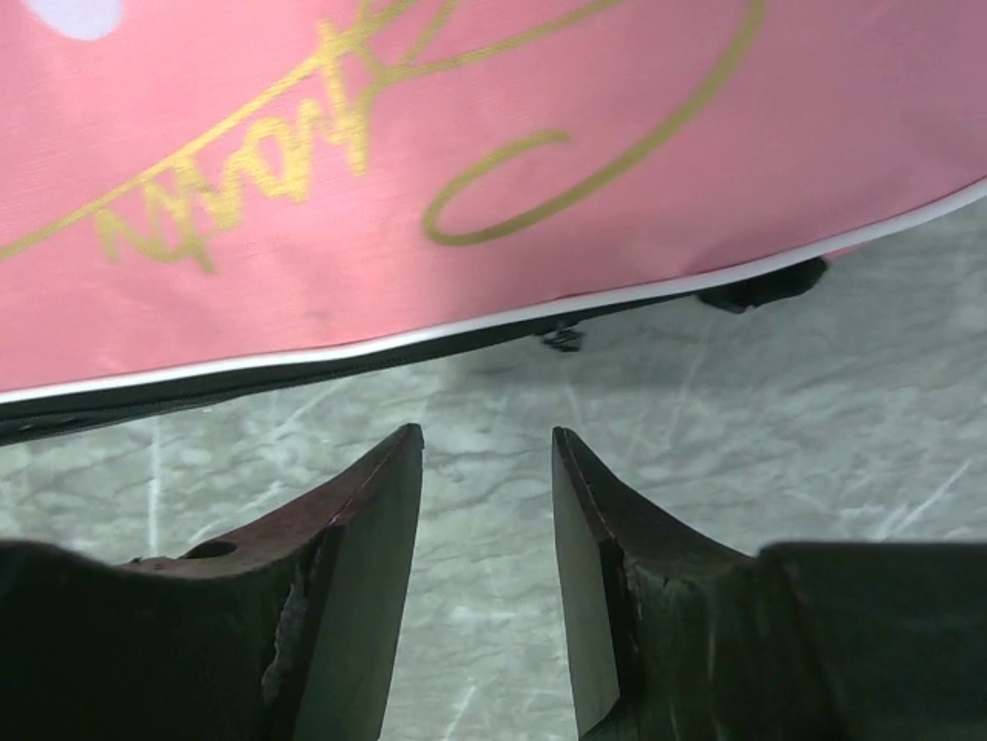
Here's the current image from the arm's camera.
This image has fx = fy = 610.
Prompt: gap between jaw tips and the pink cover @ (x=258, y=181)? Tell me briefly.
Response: 3 in from the fingertips.

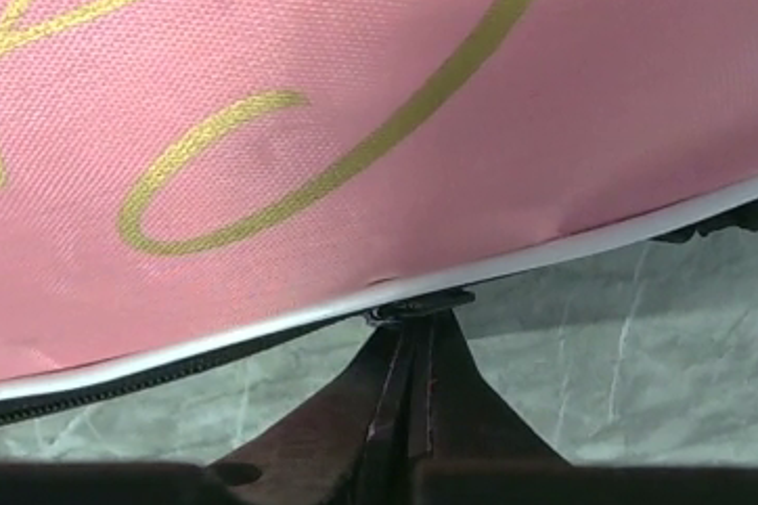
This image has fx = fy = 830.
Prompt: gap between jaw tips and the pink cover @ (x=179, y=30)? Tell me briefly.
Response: 3 in from the fingertips.

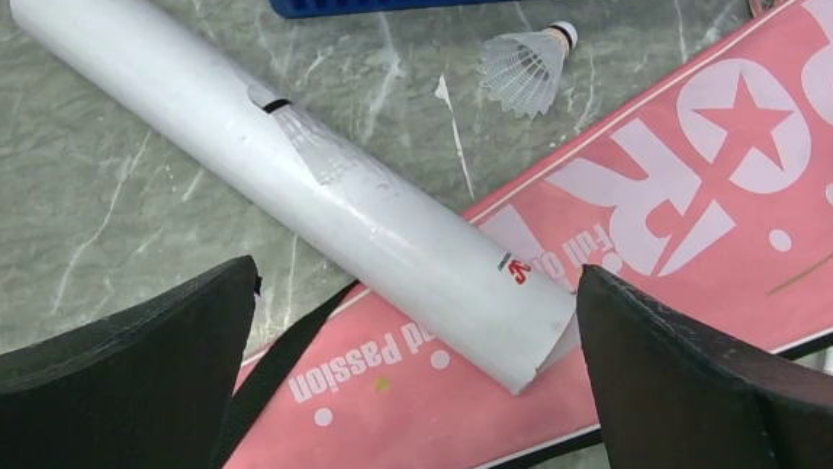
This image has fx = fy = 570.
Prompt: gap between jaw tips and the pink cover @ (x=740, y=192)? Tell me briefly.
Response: 13 in from the fingertips.

